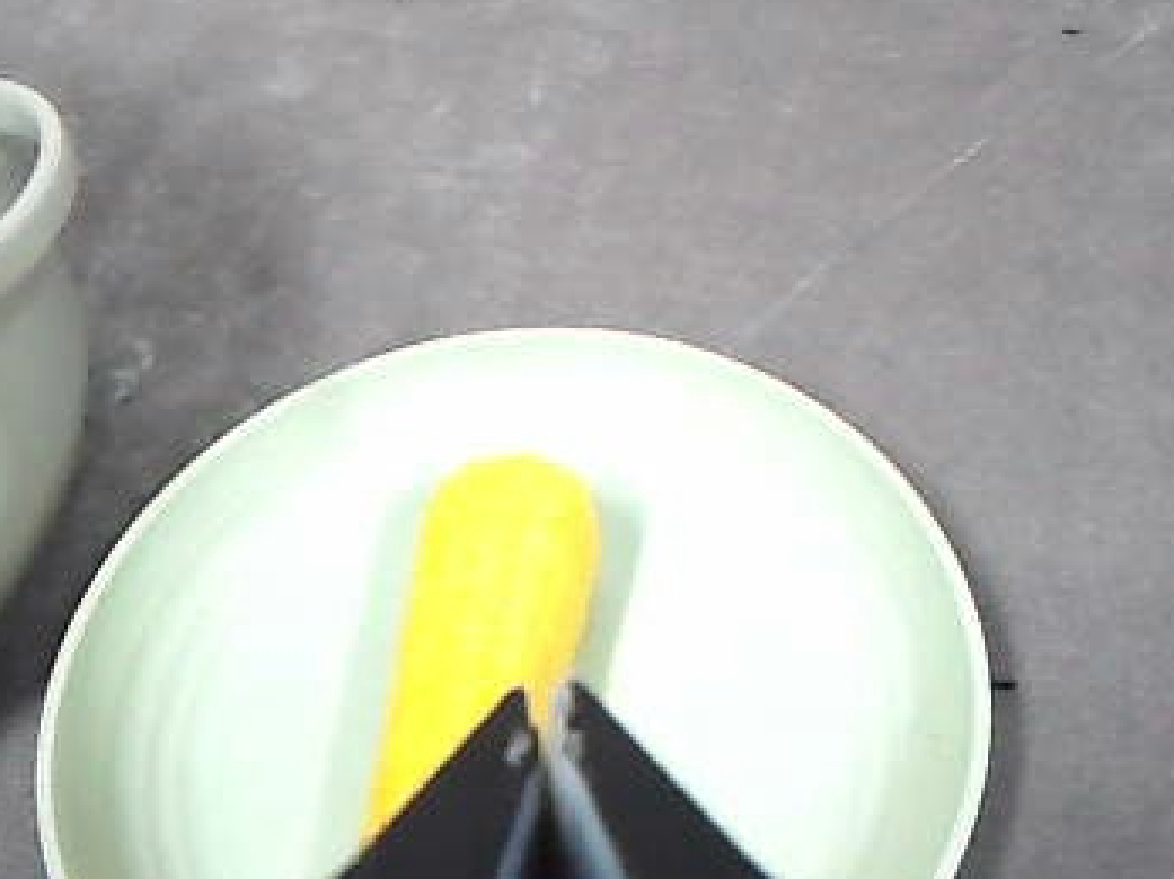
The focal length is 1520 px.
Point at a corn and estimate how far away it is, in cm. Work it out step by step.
Position in the image: (502, 579)
Endpoints: (400, 639), (569, 670)
Span in the image = sqrt((569 - 400)^2 + (670 - 639)^2) = 172 px
Real span: about 3.7 cm
Depth = focal length * real span / span in the image = 1520 * 3.7 / 172 = 32.7 cm
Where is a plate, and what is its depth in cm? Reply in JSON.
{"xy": [786, 647], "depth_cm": 34.7}
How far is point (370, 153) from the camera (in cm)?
49.1
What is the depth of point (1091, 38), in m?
0.49
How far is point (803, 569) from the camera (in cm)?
35.7
